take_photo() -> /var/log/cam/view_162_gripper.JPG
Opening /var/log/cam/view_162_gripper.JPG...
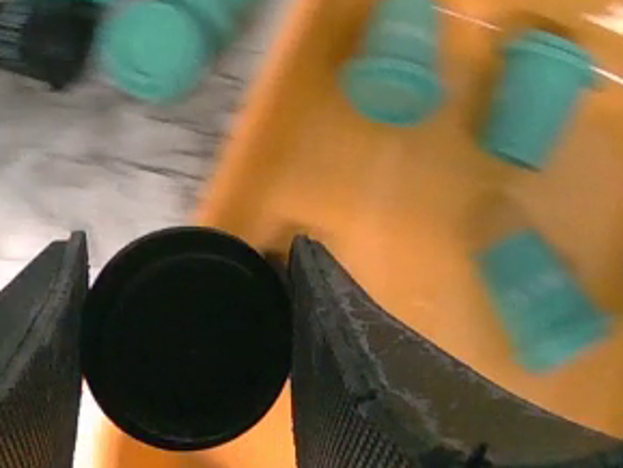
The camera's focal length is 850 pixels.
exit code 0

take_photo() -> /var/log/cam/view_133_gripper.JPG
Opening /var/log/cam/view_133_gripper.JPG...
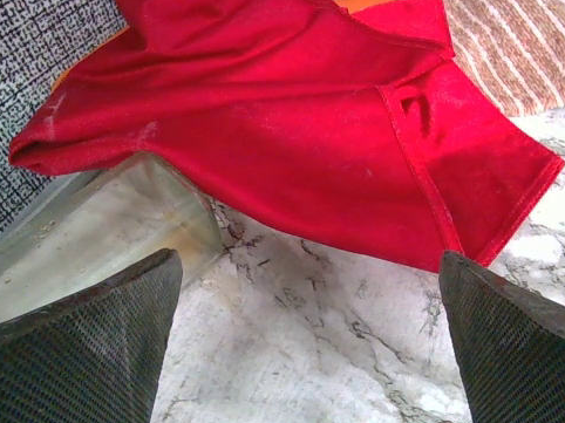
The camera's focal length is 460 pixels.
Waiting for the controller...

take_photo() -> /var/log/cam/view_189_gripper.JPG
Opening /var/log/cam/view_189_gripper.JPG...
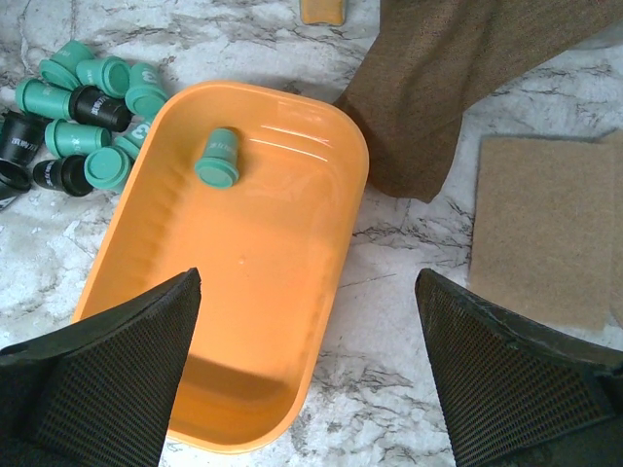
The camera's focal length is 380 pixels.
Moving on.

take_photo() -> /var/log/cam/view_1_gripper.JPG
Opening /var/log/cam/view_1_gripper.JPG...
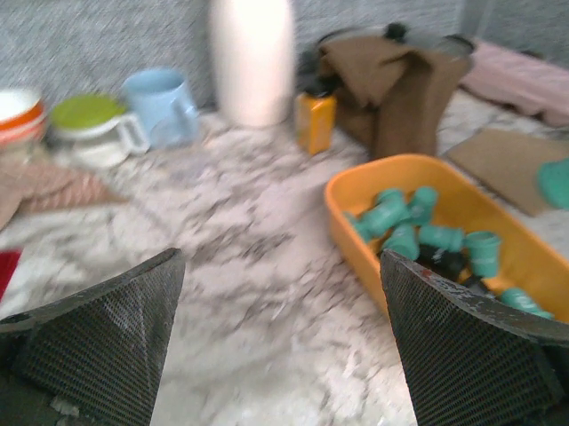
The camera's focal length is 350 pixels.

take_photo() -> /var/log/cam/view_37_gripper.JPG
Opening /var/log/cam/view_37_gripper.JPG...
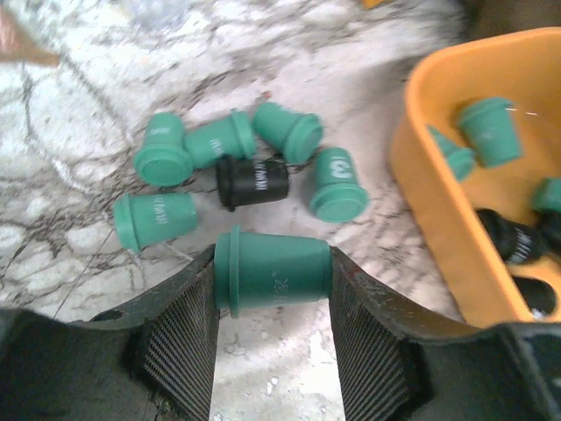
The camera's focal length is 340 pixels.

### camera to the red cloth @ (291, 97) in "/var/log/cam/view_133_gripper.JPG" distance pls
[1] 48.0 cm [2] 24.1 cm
2

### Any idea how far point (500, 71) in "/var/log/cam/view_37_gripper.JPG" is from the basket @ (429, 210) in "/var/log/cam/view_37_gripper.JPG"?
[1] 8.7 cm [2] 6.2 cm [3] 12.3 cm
3

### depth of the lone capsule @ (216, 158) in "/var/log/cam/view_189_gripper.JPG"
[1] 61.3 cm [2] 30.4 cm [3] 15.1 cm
2

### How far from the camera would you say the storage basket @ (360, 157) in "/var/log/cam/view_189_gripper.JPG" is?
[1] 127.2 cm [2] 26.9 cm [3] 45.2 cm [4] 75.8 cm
2

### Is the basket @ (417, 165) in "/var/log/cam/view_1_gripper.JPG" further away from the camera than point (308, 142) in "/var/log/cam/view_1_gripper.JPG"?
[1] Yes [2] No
2

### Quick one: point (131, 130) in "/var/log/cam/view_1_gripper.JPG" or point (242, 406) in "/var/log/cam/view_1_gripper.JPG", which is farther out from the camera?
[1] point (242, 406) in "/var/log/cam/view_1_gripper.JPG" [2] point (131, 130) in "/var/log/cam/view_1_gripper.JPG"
2

